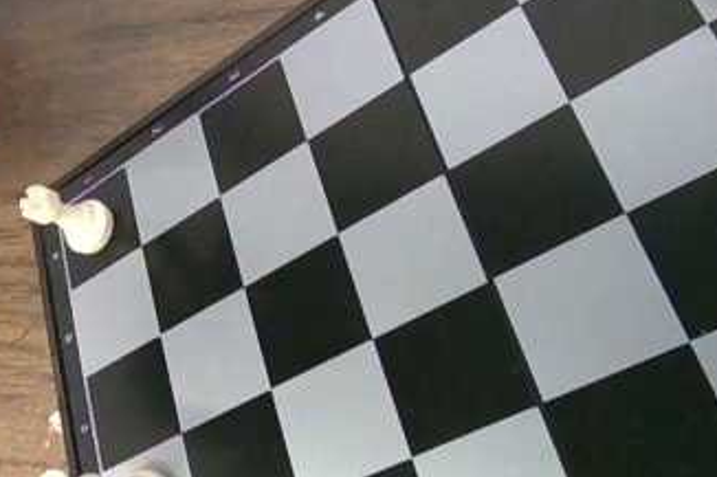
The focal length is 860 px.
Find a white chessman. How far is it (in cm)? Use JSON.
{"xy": [89, 223], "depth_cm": 27.4}
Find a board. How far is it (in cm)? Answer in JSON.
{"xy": [500, 289], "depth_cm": 19.8}
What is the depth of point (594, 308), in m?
0.184
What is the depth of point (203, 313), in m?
0.248
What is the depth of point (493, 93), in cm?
21.0
